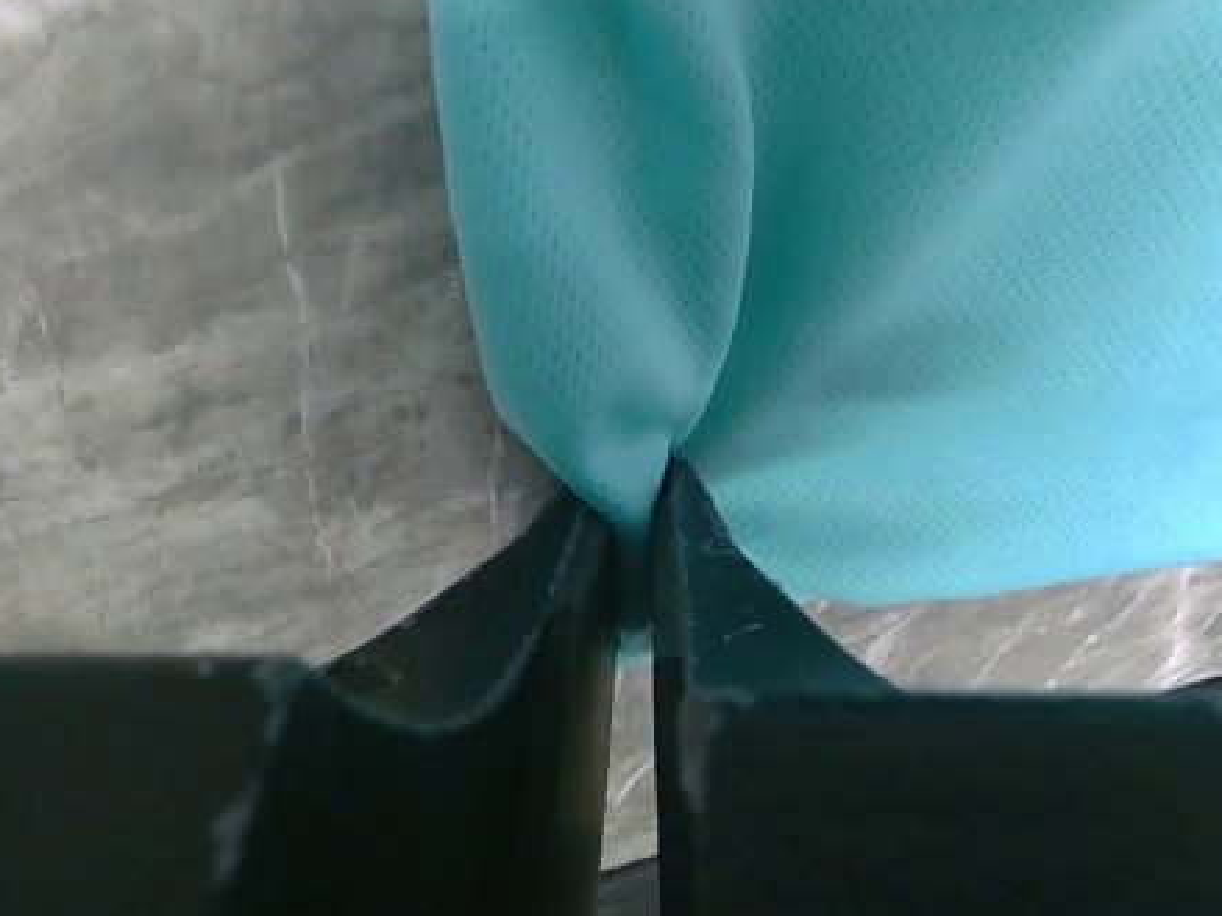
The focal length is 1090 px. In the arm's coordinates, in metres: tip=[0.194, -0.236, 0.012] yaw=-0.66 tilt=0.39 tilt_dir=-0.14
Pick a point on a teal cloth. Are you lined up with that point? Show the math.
Teal cloth: at (1011, 107)
Where the gripper would land: (634, 467)
Gap right in the image ≈ 0.045 m
Gap up in the image ≈ 0.050 m
Image right, in the arm's axes = (cos(yaw), sin(yaw)) = (cos(-0.66), sin(-0.66)) = (0.790, -0.613)
Image up, in the arm's axes = (-sin(yaw), cos(yaw)) = (0.613, 0.790)
Move = gap right × image right + gap up × image up = 0.045 × (0.790, -0.613) + 0.050 × (0.613, 0.790) = (0.066, 0.012) m
Goal = tip + move = (0.194, -0.236) + (0.066, 0.012) = (0.260, -0.224) m
Distance to move = √(0.066² + 0.012²) = 0.067 m
Lined up (within 0.02 m)? 0.067 ≥ 0.02, so no
